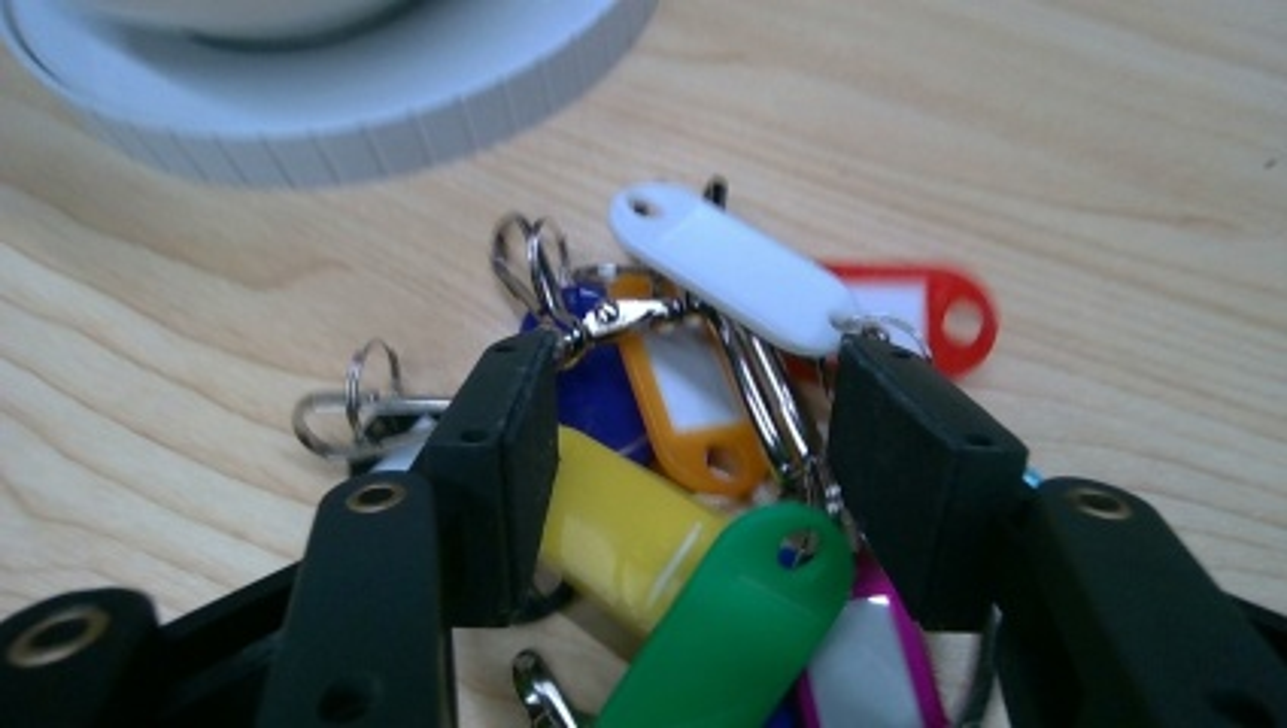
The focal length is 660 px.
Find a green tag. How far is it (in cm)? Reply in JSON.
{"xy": [720, 659], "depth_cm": 8.6}
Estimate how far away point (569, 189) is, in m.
0.145
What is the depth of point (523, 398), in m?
0.079
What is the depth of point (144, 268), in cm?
13.7
